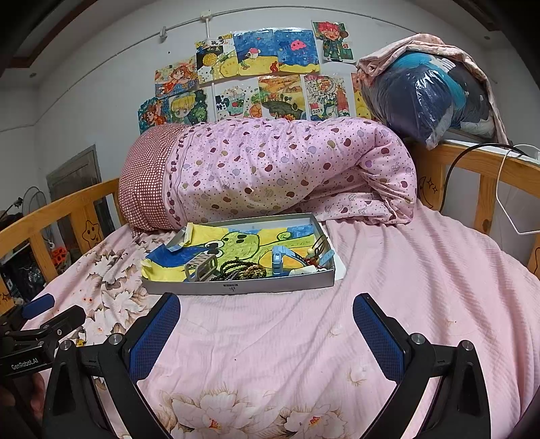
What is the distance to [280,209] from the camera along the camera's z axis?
0.531 metres

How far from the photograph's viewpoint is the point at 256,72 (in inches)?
37.05

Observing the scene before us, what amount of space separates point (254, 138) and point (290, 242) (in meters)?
0.301

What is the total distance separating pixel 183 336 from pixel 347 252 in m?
0.320

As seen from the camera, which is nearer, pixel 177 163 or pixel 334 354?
pixel 334 354

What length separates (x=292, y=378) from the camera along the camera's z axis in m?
0.178

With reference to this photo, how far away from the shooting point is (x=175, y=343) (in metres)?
0.234

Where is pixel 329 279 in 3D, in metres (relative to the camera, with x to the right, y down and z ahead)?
(0.097, 0.068, 0.303)

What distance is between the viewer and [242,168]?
1.578 feet

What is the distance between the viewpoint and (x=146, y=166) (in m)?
0.558

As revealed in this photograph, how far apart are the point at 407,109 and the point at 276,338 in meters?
0.587

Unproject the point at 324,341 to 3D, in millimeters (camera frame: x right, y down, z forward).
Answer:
(68, 124, 214)

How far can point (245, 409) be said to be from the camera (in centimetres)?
14.8

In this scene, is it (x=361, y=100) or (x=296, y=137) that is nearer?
(x=296, y=137)

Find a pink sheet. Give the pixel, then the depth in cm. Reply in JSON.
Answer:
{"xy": [405, 270], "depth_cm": 27.9}

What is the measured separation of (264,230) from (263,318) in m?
0.282

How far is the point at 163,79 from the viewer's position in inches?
36.53

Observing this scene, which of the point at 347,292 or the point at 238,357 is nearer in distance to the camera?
the point at 238,357
